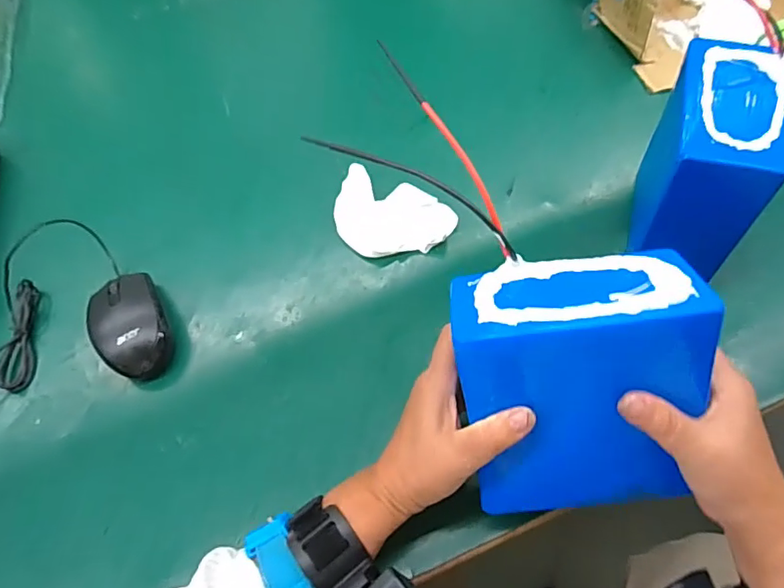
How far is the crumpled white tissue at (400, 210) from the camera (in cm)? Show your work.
Opposite edges: (336, 197), (445, 241)
True span ≈ 11.7 cm
Span in the image = √((445 − 336)² + (241 − 197)²) = 118 px
Focal length ≈ 510 px
Distance = focal length × true span / span in the image = 510 × 11.7 / 118 = 50.6 cm
